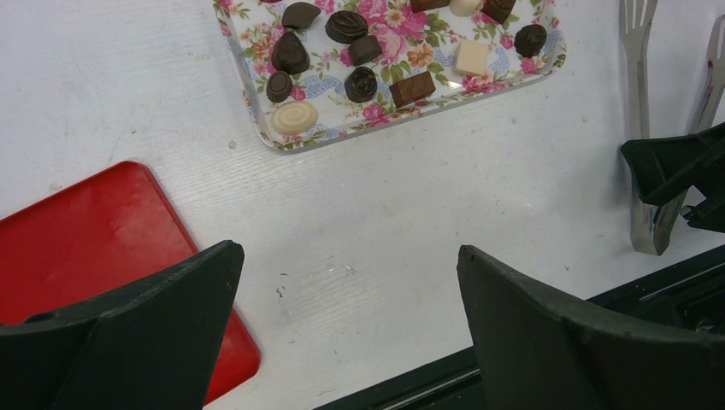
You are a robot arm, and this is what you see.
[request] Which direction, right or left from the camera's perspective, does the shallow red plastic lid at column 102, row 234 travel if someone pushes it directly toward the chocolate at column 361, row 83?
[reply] Right
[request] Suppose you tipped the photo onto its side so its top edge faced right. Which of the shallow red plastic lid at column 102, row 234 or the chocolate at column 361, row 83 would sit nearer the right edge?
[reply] The chocolate
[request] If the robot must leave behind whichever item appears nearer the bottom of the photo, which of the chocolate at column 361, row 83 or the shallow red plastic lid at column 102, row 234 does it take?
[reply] The chocolate
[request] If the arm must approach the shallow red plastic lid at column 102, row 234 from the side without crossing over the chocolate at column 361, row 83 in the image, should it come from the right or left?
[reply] Left
